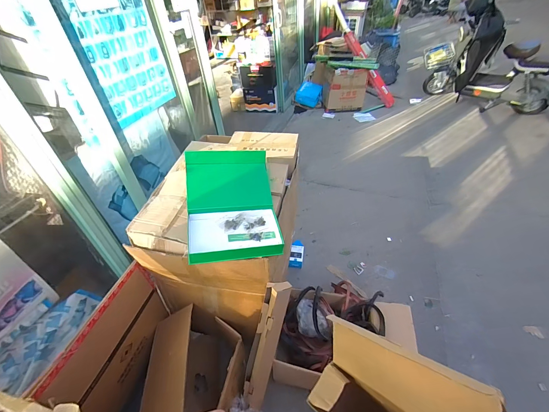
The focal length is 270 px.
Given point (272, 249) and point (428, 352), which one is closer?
point (272, 249)

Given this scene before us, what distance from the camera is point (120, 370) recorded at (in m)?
0.949

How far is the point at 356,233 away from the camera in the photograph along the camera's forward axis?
1817mm

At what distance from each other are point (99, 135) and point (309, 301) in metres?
1.166

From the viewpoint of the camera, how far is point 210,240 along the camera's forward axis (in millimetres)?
843

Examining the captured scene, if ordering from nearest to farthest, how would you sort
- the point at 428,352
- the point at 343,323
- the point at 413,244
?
the point at 343,323 → the point at 428,352 → the point at 413,244

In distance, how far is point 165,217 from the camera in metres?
0.922

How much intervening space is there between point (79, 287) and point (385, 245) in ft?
5.637

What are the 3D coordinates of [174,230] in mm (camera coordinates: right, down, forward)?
(-328, 81, 882)

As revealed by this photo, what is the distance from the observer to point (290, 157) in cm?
118.1

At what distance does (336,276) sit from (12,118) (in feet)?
5.104

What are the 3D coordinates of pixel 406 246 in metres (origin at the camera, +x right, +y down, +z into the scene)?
(0.853, 0.262, 1.739)

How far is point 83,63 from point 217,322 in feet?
3.802

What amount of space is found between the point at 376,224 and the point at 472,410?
61.25 inches

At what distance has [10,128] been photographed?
2.787 feet

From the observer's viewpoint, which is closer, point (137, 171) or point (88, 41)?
point (88, 41)

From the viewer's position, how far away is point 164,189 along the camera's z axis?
102.8 cm

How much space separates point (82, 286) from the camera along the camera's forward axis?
50.62 inches

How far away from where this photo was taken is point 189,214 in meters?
0.873

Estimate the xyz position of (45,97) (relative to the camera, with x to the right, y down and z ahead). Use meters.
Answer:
(-0.826, -0.391, 0.971)

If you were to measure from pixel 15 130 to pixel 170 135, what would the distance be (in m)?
0.812

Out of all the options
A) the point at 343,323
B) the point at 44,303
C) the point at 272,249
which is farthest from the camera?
the point at 44,303

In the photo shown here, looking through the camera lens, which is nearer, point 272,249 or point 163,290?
point 272,249
